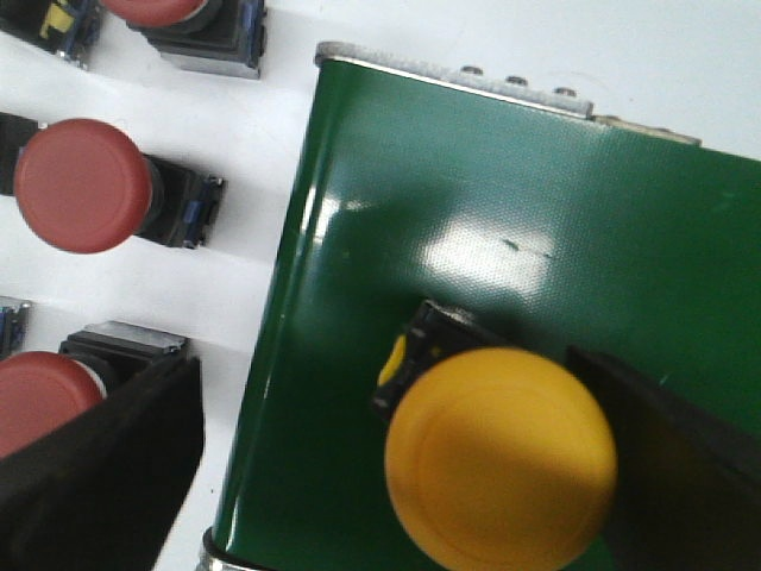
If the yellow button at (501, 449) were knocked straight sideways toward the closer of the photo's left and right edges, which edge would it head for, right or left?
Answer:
right
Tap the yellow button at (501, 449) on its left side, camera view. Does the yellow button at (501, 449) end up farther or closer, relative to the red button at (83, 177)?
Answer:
farther
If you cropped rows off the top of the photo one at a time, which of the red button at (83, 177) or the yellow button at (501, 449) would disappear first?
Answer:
the red button
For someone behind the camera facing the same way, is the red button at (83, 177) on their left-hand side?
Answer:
yes
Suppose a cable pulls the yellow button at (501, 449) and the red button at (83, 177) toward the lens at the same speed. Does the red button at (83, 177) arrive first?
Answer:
no
